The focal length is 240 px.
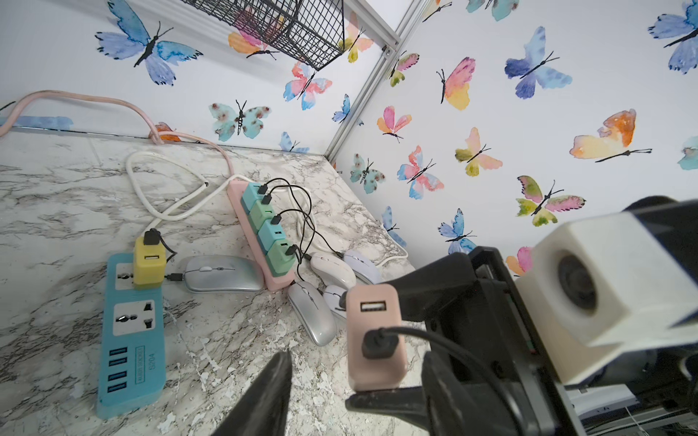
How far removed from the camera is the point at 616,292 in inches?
2.45

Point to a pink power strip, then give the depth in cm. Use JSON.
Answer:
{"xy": [257, 234], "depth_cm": 43.3}

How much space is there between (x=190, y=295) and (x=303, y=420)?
0.727 feet

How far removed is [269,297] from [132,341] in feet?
0.59

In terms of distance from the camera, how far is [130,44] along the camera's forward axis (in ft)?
1.26

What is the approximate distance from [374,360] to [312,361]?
1.036 feet

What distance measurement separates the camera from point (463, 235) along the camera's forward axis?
0.72 m

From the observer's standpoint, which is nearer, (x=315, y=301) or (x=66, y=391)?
(x=66, y=391)

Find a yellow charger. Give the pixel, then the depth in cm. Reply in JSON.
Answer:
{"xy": [149, 264], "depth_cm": 26.5}

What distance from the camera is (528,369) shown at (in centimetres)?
11.4

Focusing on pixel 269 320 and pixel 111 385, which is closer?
pixel 111 385

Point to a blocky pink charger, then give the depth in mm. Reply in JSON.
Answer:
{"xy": [376, 373], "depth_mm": 108}

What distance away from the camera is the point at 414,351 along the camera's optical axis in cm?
52.2

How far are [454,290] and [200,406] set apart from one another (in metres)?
0.31

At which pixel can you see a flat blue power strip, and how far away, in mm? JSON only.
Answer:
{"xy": [132, 339], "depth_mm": 253}

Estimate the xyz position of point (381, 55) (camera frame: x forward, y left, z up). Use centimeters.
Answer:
(76.2, -9.1, 48.6)

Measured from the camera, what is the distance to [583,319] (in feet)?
0.24

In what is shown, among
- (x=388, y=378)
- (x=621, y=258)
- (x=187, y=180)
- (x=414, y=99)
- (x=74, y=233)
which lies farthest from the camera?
(x=414, y=99)

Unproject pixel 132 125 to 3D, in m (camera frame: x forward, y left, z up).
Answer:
(0.457, 0.412, 0.170)

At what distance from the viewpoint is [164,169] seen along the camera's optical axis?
17.58 inches

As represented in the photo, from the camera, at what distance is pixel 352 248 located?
62.9 cm
